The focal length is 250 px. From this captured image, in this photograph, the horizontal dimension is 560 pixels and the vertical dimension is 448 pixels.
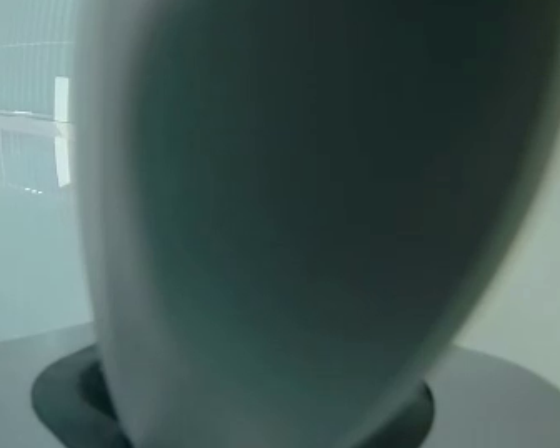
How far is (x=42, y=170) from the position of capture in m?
0.338

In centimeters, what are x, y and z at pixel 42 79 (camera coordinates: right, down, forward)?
(-39.5, -23.2, 26.3)

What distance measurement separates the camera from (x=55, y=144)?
32.2cm

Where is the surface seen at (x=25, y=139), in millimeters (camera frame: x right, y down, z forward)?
(-463, -140, 303)

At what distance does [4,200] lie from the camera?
0.352 meters

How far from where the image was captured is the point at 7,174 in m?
0.327

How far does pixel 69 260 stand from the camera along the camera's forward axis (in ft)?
1.418

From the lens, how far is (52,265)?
0.436 m

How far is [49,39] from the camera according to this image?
233mm

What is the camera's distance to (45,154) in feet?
1.066

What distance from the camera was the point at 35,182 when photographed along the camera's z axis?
346 millimetres
